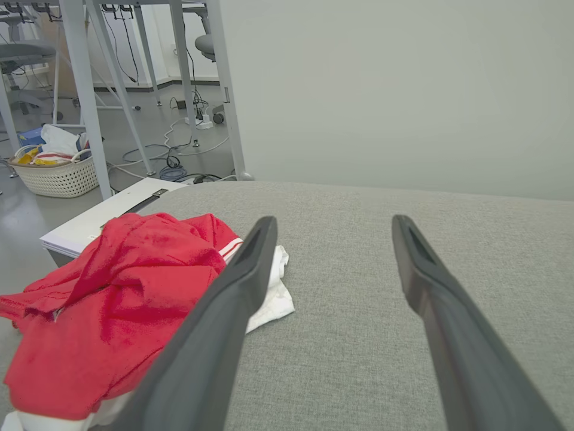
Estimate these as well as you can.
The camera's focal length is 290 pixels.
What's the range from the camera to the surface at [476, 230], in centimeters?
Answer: about 32.9 centimeters
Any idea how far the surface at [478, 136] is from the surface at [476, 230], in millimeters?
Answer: about 339 millimeters
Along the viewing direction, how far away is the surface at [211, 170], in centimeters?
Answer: about 140.6 centimeters
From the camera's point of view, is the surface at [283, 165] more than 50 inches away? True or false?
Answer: false
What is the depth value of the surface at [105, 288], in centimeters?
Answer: about 21.3 centimeters
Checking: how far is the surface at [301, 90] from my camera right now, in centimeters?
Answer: about 61.8 centimeters
